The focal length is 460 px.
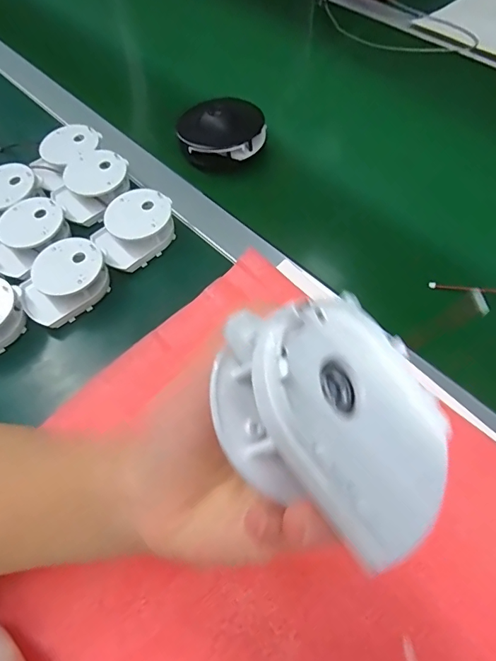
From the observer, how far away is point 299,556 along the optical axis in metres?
0.30

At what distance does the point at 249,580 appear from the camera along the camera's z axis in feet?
0.96

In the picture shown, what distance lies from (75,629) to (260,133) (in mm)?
472

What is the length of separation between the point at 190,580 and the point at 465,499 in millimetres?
185

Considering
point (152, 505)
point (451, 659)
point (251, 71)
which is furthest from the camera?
point (251, 71)

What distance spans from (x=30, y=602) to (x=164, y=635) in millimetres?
87

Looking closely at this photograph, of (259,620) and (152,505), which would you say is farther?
(259,620)

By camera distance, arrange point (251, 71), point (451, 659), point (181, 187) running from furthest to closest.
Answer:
point (251, 71) → point (181, 187) → point (451, 659)

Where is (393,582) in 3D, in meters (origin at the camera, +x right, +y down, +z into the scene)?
(0.090, 0.156, 0.286)

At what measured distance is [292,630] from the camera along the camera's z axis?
27.8 cm

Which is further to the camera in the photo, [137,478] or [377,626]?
[377,626]

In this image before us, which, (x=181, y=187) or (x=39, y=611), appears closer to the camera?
(x=39, y=611)

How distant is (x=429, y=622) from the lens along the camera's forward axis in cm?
27.5

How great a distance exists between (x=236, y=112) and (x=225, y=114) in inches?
0.61

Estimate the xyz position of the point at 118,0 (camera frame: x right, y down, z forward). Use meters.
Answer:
(-0.365, -0.931, 1.305)

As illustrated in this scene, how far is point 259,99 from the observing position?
3.376 feet

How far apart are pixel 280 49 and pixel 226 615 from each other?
95.6 cm

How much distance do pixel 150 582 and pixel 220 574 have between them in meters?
0.05

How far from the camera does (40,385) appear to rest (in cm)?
39.4

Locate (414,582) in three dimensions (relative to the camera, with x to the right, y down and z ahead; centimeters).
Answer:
(10.3, 15.6, 28.6)

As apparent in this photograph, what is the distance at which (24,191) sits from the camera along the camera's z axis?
1.541 feet

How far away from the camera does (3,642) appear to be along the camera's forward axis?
25.4 cm

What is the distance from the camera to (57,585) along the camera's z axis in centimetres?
29.5
